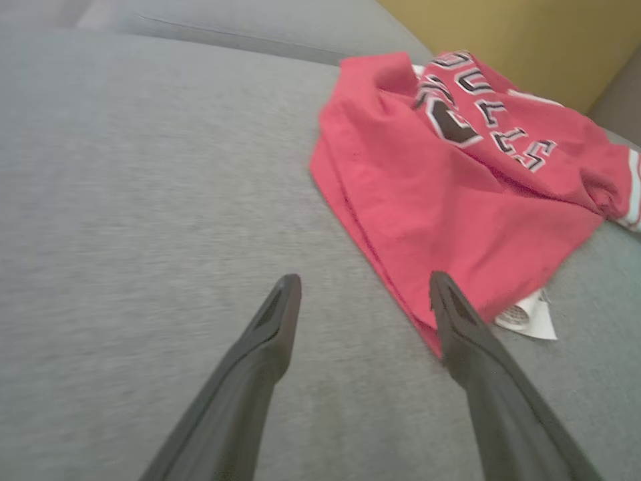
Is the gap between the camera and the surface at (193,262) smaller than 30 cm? Yes.
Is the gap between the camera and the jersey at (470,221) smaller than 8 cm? No.
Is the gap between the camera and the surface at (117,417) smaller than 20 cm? Yes.
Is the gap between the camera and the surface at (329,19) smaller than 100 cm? Yes.
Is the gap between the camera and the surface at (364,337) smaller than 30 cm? Yes.
